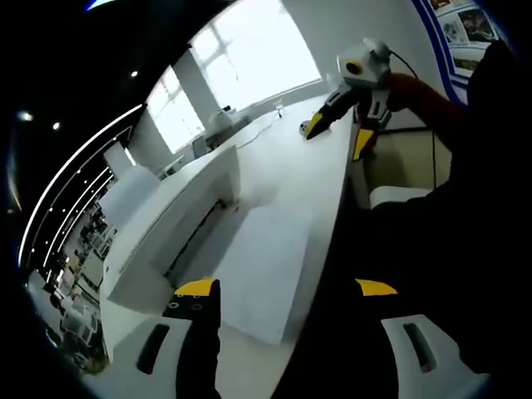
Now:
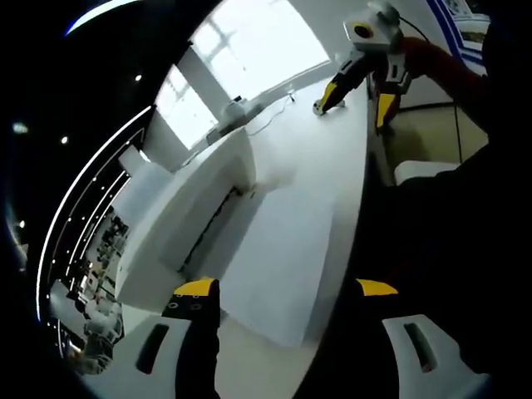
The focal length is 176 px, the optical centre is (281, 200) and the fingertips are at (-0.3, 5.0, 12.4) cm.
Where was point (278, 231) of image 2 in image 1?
[260, 244]
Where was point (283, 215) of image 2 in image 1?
[266, 231]
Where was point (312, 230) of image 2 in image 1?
[291, 246]
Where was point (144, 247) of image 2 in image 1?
[137, 250]
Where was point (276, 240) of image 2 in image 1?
[259, 252]
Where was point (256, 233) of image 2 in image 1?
[241, 245]
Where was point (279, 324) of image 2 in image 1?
[264, 325]
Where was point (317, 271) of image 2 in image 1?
[294, 281]
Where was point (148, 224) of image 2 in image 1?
[140, 228]
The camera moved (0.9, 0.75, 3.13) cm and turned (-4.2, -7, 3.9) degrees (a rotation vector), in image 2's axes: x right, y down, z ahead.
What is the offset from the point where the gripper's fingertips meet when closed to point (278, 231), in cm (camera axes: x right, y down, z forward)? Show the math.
Same point in image 1: (260, 244)
Lens distortion: small
With the camera's turn undone = (260, 244) rotated by (4.2, 7, -3.9) degrees = (284, 231)
Parallax in x = 284 - 278 = 6 px, too small to triangulate
Depth by eye ≈ 22.0 cm
Right of the camera = (x - centre x) * depth / focal length = (278 - 281) * 22.0 / 176 = -0.4 cm
Down from the camera = (y - centre y) * depth / focal length = (231 - 200) * 22.0 / 176 = 3.9 cm
From the fingertips = (right, down, depth) - fingertips = (-0.4, 3.9, 22.0) - (-0.3, 5.0, 12.4) = (-0.1, -1.1, 9.6) cm
Is that point where the fingertips would close? no
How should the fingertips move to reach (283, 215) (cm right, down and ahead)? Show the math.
Same point in image 1: (266, 231)
Lens distortion: small
With the camera's turn undone = (266, 231) rotated by (4.2, 7, -3.9) degrees = (289, 218)
Parallax in x = 289 - 283 = 6 px, too small to triangulate
Depth by eye ≈ 23.2 cm
Right of the camera = (x - centre x) * depth / focal length = (283 - 281) * 23.2 / 176 = 0.3 cm
Down from the camera = (y - centre y) * depth / focal length = (215 - 200) * 23.2 / 176 = 2.0 cm
From the fingertips = (right, down, depth) - fingertips = (0.3, 2.0, 23.2) - (-0.3, 5.0, 12.4) = (0.6, -3.0, 10.8) cm
Is that point where the fingertips would close? no
